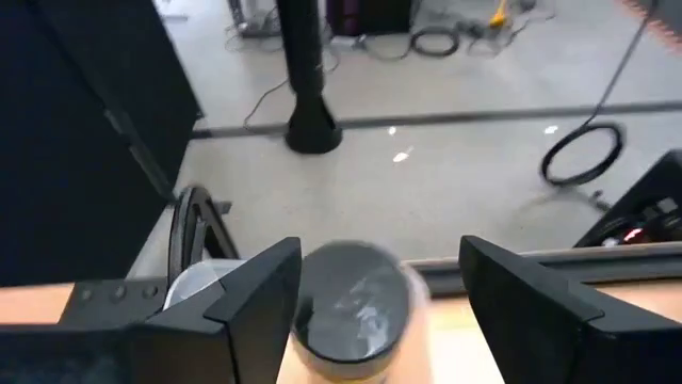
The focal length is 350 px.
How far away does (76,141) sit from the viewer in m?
0.874

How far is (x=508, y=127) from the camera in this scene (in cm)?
156.7

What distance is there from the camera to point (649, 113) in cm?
158.9

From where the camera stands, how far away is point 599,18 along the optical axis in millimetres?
2159

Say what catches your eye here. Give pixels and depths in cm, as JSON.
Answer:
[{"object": "dark-lidded jar", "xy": [352, 309], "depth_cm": 14.1}]

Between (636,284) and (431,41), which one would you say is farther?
(431,41)

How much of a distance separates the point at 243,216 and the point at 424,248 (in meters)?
0.677

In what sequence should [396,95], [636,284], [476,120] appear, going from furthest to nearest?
[396,95] > [476,120] > [636,284]

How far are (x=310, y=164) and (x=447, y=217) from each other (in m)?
0.590

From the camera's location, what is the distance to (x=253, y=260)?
8.6 centimetres

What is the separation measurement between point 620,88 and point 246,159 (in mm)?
1862

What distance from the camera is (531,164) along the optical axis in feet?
4.662

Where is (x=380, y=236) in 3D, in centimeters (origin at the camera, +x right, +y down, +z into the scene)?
(13.3, 14.6, 123.7)

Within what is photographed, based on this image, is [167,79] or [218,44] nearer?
[167,79]

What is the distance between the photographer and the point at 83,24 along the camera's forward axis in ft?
2.935

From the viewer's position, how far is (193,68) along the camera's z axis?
194.3cm

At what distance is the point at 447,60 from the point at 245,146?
1205 mm

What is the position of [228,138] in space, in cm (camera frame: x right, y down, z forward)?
(-52.7, -26.2, 157.7)
